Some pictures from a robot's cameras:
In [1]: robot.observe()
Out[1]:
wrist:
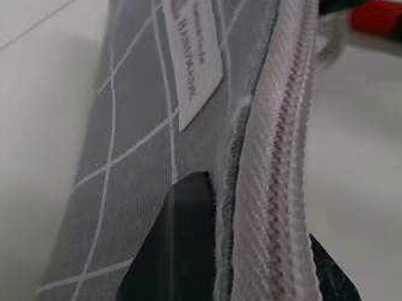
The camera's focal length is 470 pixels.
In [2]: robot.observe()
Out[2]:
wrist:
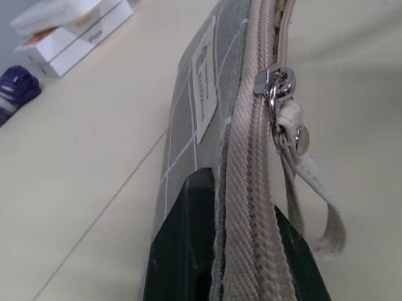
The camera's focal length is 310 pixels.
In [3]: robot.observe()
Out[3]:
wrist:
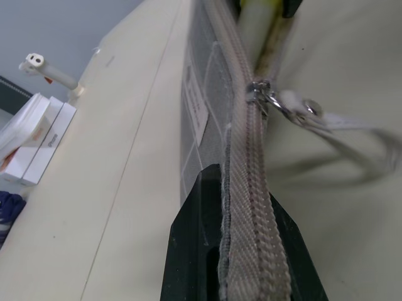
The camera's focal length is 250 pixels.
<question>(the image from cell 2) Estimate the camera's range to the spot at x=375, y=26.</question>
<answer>22.4 centimeters</answer>
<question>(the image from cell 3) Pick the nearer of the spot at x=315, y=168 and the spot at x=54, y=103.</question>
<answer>the spot at x=315, y=168</answer>
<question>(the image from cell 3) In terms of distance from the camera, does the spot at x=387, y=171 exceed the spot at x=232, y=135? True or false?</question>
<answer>true</answer>
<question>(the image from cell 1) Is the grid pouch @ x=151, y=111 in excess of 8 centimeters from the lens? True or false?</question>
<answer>true</answer>
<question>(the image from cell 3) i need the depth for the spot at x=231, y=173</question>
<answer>6.5 centimeters</answer>
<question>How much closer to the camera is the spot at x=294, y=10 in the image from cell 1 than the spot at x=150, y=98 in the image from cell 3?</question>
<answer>22.5 centimeters</answer>
